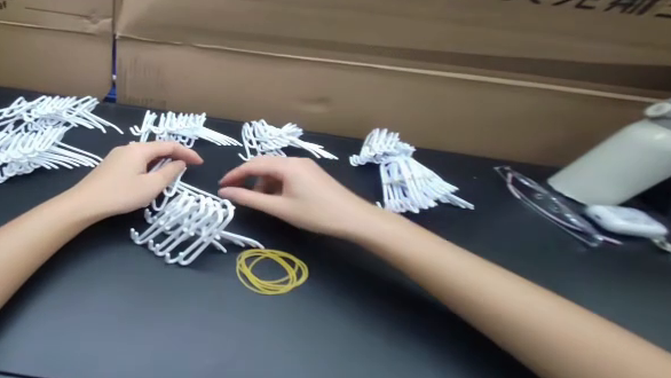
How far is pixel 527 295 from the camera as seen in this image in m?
0.30

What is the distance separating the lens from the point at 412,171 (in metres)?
0.43

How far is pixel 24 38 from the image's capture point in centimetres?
31.0

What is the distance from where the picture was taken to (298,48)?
1.375 feet

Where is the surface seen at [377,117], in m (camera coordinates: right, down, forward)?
(0.054, -0.130, 0.540)

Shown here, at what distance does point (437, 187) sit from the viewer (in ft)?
1.45

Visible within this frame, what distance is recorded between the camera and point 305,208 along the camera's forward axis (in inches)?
11.69

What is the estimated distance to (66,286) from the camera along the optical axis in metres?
0.22

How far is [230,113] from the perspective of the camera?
47.7 centimetres

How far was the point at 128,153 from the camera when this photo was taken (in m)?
0.26

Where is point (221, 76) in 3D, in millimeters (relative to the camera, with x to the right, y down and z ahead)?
(-134, -188, 426)

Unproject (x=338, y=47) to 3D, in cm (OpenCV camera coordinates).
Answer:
(0.8, -21.9, 43.3)

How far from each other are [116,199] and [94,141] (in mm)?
172
